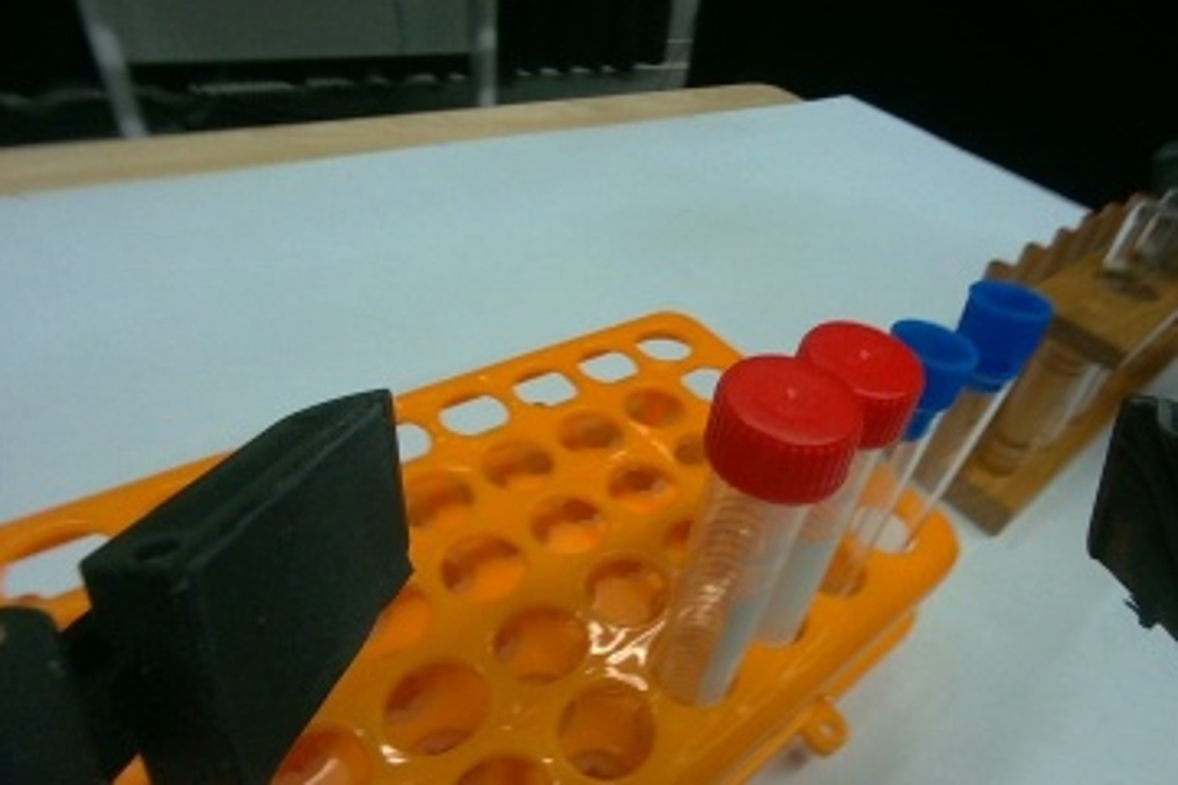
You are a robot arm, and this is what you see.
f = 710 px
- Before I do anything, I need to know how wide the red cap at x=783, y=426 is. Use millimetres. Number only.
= 19
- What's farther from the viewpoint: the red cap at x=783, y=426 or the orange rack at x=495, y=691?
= orange rack
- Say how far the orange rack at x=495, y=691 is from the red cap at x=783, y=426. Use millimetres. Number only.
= 83
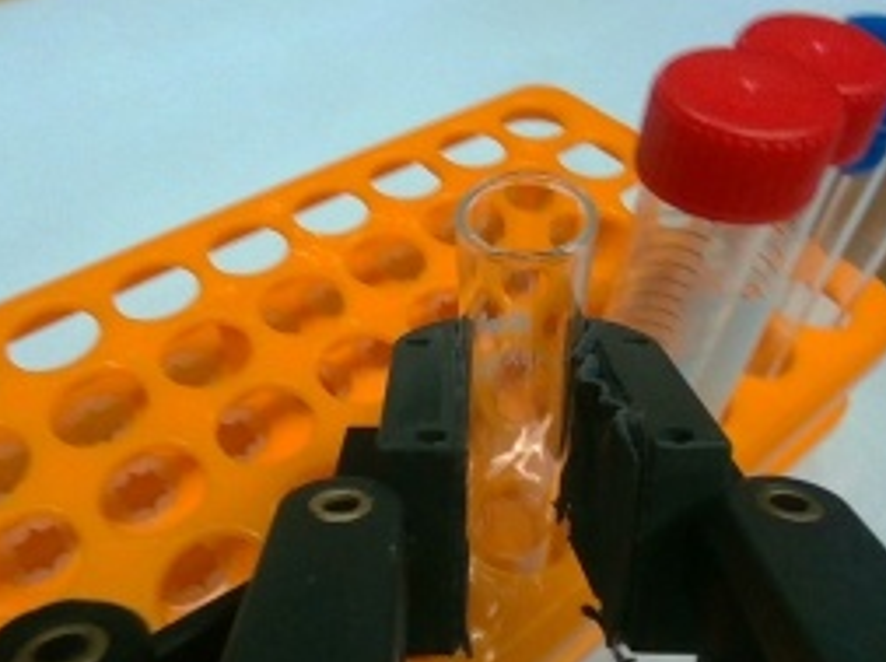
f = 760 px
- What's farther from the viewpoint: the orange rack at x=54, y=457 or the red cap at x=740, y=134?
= orange rack
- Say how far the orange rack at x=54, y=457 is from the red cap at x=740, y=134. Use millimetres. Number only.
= 123
